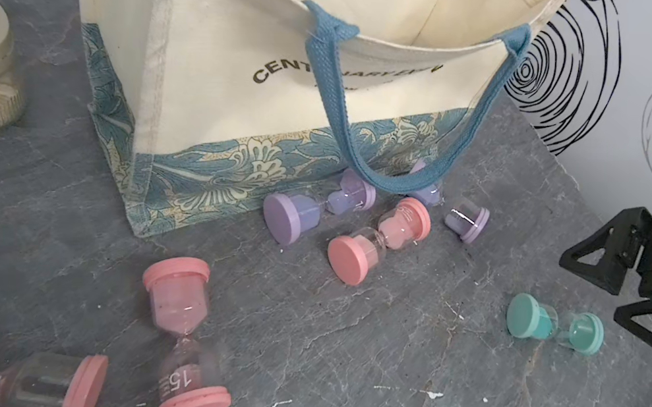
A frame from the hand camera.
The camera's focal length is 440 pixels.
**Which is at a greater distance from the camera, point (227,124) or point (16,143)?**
Point (16,143)

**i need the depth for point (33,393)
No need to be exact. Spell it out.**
Twenty-eight centimetres

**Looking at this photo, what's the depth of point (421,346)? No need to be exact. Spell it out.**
Forty centimetres

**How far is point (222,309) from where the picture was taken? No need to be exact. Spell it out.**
Thirty-seven centimetres

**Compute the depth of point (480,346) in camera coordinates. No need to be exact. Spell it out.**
Forty-two centimetres

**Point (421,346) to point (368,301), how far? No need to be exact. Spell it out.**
Six centimetres

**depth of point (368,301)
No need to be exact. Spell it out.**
Forty-one centimetres

